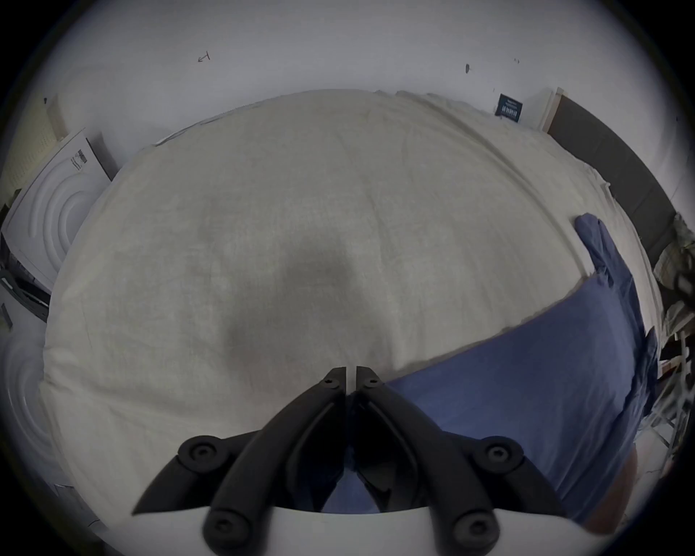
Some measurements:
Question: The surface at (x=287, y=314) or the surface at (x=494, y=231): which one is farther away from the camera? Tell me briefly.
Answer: I think the surface at (x=494, y=231).

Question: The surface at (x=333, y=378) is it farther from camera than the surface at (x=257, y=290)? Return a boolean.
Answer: False

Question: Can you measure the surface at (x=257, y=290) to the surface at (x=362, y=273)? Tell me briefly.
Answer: roughly 7.9 centimetres

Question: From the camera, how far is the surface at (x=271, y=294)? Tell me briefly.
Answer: Roughly 14.4 centimetres from the viewpoint.

